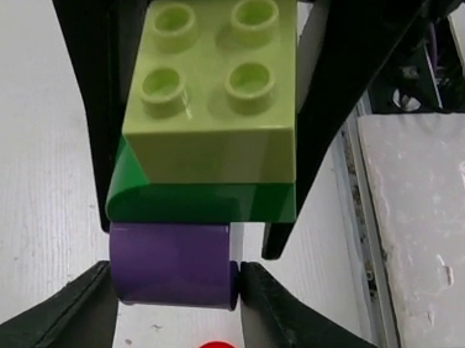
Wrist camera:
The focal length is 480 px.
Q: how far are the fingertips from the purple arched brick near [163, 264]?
Approx. 2.2 cm

